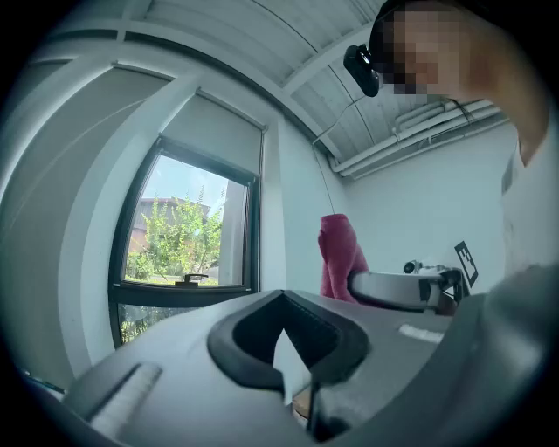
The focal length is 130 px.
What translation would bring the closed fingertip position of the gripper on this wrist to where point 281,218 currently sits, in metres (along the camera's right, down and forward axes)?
(0.001, -0.082, 0.626)

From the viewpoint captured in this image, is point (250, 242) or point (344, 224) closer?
point (344, 224)

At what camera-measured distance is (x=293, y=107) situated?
3.583 ft

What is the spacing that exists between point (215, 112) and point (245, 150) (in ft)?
1.470

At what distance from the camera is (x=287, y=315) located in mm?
94

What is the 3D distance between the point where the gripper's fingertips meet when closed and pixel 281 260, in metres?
0.578

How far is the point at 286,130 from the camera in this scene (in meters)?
1.114

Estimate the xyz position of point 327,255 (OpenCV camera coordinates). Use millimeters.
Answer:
(42, 28, 110)

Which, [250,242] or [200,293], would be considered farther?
[250,242]

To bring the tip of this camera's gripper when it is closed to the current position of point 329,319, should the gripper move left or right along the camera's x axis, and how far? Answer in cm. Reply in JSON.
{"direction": "right", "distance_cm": 1.9}

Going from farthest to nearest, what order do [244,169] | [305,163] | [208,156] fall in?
[305,163], [244,169], [208,156]

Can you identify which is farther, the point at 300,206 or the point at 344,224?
the point at 300,206

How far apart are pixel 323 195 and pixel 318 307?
1312 millimetres

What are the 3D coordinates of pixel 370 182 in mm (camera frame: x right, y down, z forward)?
(1391, -629, 1747)

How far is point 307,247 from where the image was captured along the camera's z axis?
0.823 m

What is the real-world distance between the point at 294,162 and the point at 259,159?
11.93 inches

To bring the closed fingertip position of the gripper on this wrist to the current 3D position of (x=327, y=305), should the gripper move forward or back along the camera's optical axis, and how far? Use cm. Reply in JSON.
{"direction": "back", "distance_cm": 3.5}

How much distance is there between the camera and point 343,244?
107 mm

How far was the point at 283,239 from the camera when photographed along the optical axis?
0.693 meters

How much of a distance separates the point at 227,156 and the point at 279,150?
15.17 inches

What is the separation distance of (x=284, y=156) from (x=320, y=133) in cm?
88.4

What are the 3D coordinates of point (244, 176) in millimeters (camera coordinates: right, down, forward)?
(-269, -352, 936)

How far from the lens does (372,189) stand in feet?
5.607

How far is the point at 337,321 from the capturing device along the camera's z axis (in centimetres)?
5.7

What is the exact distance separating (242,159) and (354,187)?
179.6 cm

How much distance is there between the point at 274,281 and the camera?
2.223 ft

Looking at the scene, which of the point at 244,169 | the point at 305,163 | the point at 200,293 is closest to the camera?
the point at 200,293
